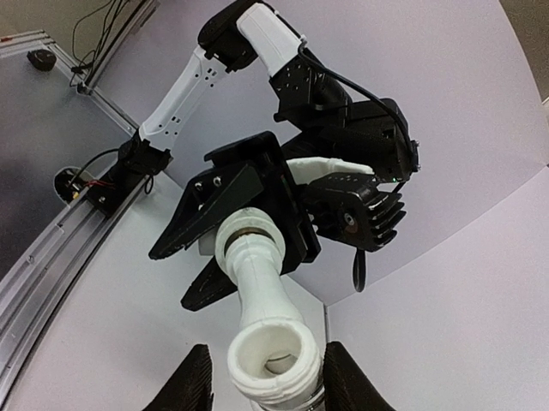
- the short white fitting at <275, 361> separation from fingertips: 1.7 centimeters.
